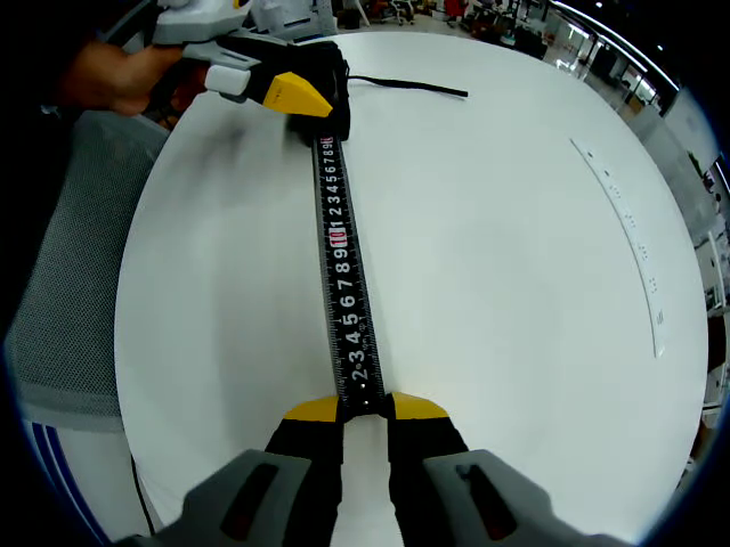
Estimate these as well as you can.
I'd like to know the distance between the black strap at (404,84) and the tape measure at (354,348). [inches] around 11.2 inches
What would you say the width of the tape measure is, in inches? around 0.8 inches
hey which is further back, the black strap or the tape measure the black strap
